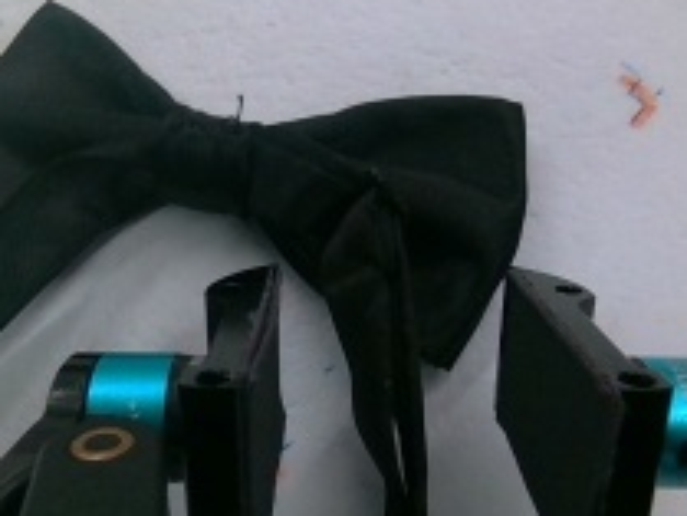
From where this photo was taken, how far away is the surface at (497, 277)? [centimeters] 10.5
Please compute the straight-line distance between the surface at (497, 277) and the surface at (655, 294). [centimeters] 3.9
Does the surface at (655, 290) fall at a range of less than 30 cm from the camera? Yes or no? yes
